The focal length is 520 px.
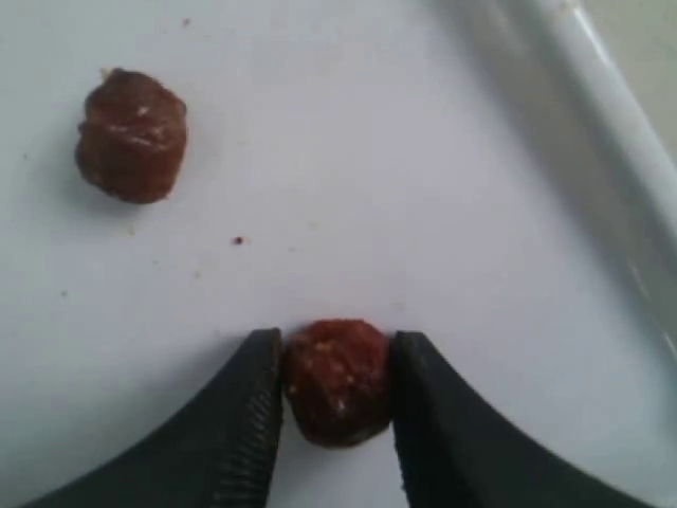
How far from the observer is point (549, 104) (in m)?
0.10

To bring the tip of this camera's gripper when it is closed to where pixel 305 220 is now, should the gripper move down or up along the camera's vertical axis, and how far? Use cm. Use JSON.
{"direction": "up", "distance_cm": 3.4}

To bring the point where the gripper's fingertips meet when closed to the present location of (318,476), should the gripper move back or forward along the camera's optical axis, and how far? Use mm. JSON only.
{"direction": "forward", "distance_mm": 20}

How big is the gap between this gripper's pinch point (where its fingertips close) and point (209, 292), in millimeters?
36

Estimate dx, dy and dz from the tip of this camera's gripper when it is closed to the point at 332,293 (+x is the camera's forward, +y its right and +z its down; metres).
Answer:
(0.002, -0.003, -0.017)

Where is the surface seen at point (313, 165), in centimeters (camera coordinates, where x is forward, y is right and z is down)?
(11.2, -0.5, -1.4)

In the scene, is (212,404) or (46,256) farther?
(46,256)

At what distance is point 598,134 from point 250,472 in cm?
8.9

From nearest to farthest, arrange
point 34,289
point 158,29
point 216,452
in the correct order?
point 216,452, point 158,29, point 34,289

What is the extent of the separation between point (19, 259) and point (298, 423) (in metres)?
0.07

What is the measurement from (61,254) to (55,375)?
0.03 metres

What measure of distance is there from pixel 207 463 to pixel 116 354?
0.07m

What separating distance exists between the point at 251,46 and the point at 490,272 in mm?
71

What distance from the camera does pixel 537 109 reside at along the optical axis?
105 millimetres

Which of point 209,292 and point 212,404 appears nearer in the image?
point 212,404

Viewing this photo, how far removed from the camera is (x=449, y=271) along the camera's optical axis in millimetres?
118

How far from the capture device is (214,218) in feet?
0.38

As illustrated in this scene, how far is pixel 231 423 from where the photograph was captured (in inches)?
3.06

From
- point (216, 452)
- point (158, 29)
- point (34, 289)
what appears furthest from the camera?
point (34, 289)

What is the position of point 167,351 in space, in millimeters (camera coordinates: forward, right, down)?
(129, -42, 30)

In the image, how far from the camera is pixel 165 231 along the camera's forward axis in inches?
4.67

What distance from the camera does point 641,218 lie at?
108mm

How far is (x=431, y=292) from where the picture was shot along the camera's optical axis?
12.0 cm

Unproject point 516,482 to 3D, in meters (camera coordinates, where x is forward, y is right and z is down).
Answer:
(0.064, 0.022, 0.031)

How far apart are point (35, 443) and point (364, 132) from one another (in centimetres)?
12.1

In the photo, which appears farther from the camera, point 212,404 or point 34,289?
point 34,289

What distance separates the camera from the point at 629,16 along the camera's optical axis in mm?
100
